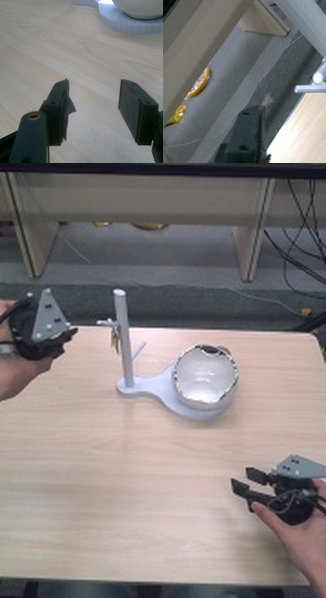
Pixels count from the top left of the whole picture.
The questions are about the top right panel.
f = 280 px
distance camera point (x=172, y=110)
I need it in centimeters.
Point (x=172, y=110) sits about 147.3 cm away.
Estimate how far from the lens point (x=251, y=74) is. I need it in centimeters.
Somewhere near 177.7 cm.
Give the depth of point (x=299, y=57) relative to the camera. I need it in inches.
I'd estimate 60.1 in.
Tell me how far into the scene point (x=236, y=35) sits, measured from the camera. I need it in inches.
It's about 87.9 in away.
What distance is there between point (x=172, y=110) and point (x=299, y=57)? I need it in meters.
The distance is about 0.734 m.
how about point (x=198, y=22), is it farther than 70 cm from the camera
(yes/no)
yes
